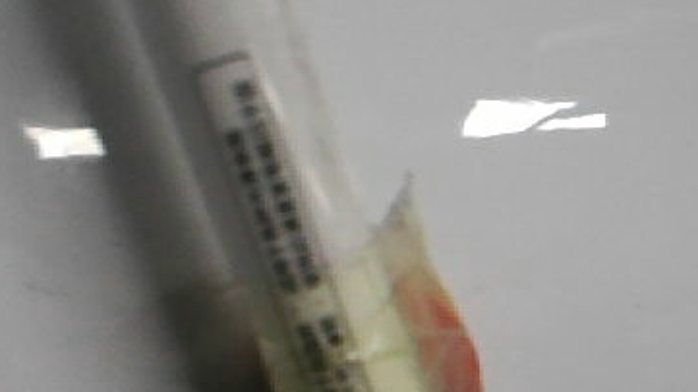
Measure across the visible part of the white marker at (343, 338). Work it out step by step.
Actual size: about 1.4 cm
Edge pixels: (267, 365), (401, 319)
Size in pixels = sqrt((401 - 267)^2 + (365 - 319)^2) = 142 px
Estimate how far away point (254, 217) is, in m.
0.087
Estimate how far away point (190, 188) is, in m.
0.104
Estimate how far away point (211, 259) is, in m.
0.107
